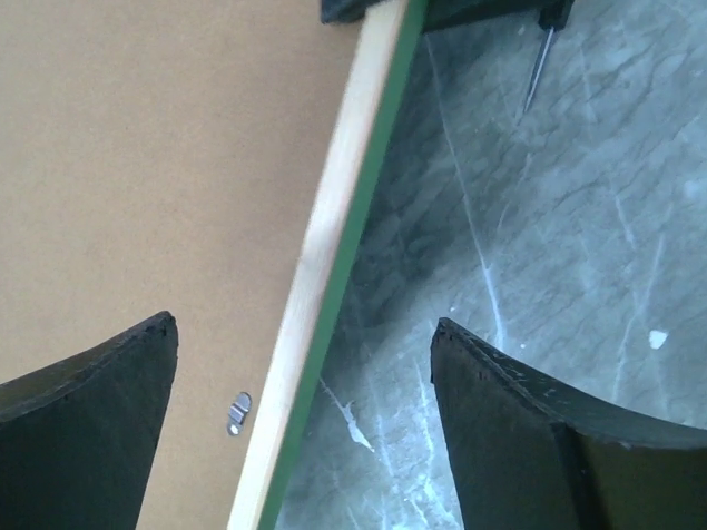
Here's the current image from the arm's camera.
Query: which one closer to camera, the surface at (477, 350) or the surface at (561, 454)?
Result: The surface at (561, 454).
Query: How far into the scene is the surface at (696, 245), counting from the camera?
Result: 26 cm.
Query: The surface at (424, 95) is how far from the camera?
Result: 28 cm.
Query: Distance of the surface at (145, 303) from the lens?
Result: 26 cm.
